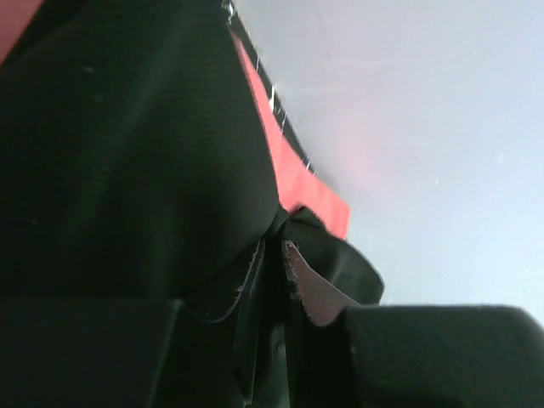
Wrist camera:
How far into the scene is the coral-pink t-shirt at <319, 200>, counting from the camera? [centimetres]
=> 19.3
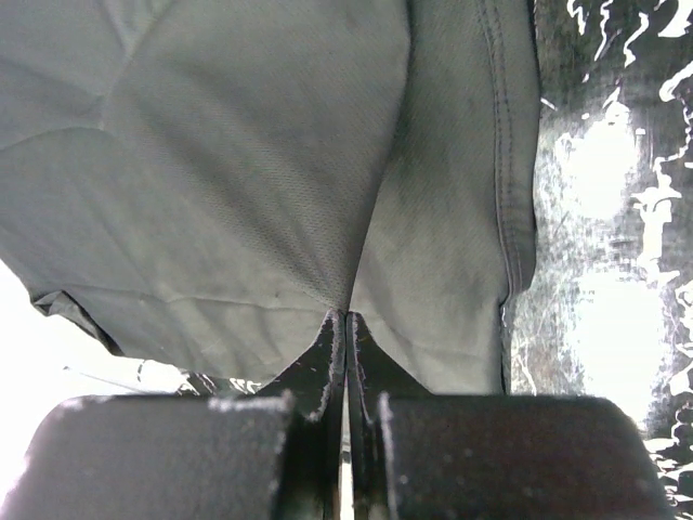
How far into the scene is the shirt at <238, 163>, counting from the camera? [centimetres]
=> 17.9
